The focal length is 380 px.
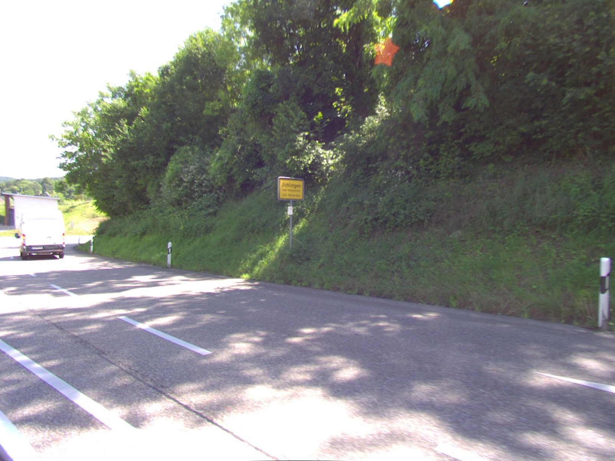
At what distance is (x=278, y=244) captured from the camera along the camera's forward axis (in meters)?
13.0

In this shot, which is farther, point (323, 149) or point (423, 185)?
point (323, 149)

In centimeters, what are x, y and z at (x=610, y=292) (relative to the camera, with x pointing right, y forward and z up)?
(425, 547, -85)

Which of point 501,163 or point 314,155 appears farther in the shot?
point 314,155

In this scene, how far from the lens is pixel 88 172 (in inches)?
1511

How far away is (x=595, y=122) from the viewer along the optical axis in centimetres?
860

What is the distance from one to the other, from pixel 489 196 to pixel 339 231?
4.46 meters

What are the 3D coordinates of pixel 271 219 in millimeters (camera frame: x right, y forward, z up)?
(-1382, 14470, 415)

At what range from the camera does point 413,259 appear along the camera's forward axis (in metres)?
9.11

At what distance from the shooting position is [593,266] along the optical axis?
6.83 meters

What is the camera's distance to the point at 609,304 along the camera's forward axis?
19.6ft

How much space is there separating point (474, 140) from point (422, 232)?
3.40 metres

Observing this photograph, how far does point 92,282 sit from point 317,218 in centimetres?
726

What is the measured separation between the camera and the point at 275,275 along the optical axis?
1161 cm

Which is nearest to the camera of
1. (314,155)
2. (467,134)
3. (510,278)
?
(510,278)

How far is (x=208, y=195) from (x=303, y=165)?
6.78 m

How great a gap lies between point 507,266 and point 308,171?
8529 millimetres

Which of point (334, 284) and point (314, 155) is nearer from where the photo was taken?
point (334, 284)

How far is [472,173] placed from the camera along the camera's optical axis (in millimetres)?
10603

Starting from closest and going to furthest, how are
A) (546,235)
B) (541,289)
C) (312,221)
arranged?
1. (541,289)
2. (546,235)
3. (312,221)

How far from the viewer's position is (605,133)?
28.5 feet

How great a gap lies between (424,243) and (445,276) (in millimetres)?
1362

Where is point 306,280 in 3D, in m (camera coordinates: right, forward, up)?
(-0.02, 10.74, -1.36)
